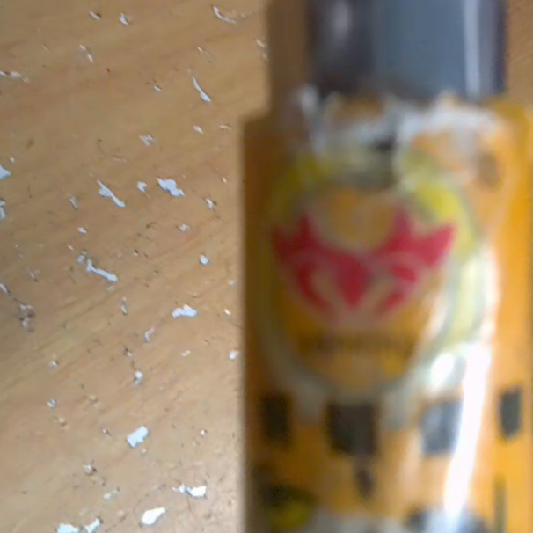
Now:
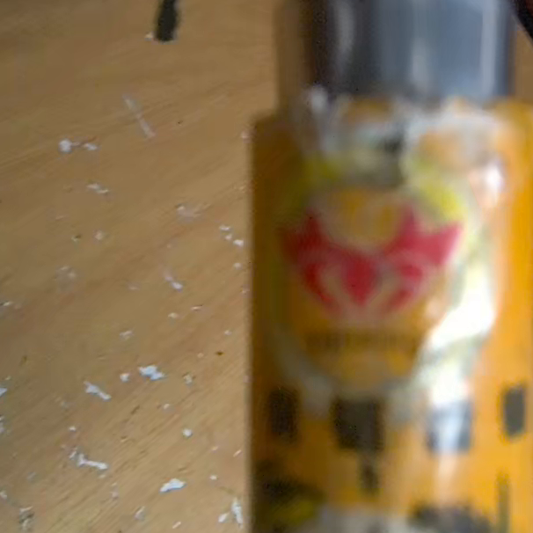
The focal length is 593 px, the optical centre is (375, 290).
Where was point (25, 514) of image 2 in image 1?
[27, 312]
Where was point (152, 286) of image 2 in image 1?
[179, 92]
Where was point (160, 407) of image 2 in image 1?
[178, 227]
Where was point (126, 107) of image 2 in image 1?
out of view
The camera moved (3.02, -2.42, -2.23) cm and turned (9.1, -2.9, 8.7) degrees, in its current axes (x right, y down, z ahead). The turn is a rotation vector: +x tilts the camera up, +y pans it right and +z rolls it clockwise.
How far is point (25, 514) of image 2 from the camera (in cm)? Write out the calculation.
Match in image 1: (27, 312)
Lens distortion: small, but non-square pixels can throw off triangulation
Depth by eye ≈ 23.6 cm
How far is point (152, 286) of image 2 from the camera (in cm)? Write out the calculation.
Match in image 1: (179, 92)
Lens distortion: small, but non-square pixels can throw off triangulation
Depth by eye ≈ 29.4 cm
